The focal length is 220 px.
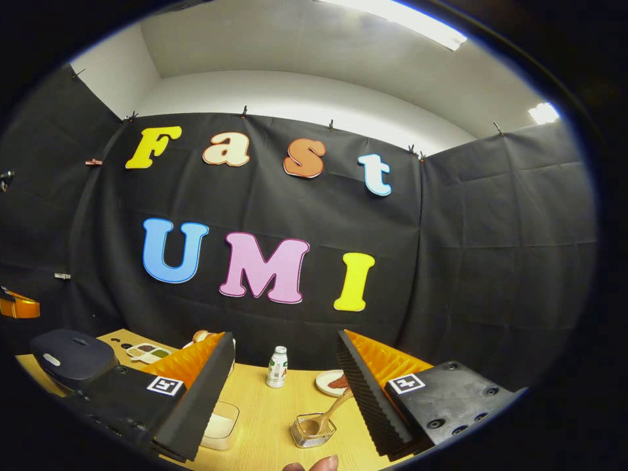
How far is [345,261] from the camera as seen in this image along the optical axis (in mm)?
962

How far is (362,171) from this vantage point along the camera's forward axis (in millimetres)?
1096

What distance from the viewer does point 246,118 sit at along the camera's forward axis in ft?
3.267

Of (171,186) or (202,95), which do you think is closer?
(171,186)

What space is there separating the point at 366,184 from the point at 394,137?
0.644m

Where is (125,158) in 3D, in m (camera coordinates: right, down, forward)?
(-1.000, -0.500, 0.727)

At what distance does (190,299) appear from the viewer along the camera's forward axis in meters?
0.763

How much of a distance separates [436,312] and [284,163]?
3.755 feet

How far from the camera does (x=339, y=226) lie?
0.991 m

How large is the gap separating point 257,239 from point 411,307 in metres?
0.888

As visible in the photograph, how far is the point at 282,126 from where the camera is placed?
1.041m

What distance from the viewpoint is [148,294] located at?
70.7 centimetres

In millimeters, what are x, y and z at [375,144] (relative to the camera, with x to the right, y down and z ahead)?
(407, -640, 1180)

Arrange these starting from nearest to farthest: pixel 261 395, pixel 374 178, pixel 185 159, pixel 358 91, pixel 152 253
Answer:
pixel 261 395 < pixel 152 253 < pixel 185 159 < pixel 374 178 < pixel 358 91

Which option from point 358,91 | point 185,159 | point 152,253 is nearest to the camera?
point 152,253

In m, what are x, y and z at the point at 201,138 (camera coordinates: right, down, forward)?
(-0.575, -0.600, 0.898)

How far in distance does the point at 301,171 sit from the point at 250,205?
0.322m

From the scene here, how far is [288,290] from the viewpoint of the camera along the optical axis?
0.875m

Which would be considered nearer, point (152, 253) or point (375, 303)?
point (152, 253)

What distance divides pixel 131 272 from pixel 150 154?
0.702m

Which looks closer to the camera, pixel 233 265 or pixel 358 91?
pixel 233 265

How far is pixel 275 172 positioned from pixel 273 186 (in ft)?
0.284

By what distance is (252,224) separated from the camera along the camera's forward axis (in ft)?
2.930
